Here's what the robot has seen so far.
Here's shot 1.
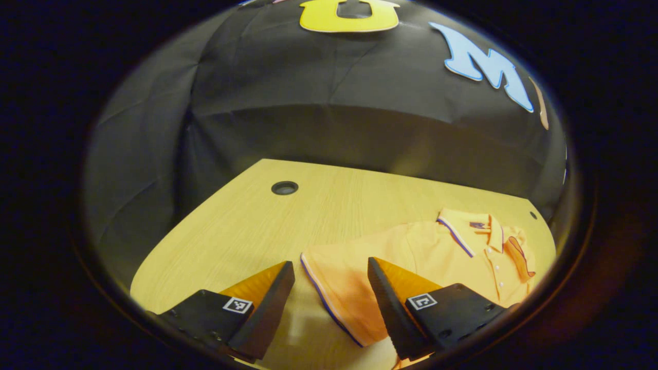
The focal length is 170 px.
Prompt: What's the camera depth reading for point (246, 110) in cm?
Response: 39.6

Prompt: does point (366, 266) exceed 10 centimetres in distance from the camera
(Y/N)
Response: Y

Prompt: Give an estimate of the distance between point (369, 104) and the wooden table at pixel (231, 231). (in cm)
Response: 40.0

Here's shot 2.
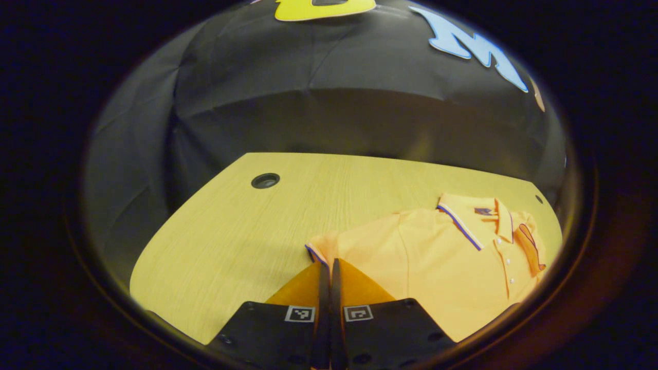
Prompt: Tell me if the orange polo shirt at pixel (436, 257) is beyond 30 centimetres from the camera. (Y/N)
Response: N

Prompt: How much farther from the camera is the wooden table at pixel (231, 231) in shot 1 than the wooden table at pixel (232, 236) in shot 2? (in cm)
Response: 3.1

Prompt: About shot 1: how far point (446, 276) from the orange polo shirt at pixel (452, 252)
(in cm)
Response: 5.2

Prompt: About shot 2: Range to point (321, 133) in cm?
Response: 36.6

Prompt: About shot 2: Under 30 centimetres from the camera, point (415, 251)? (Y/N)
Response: Y

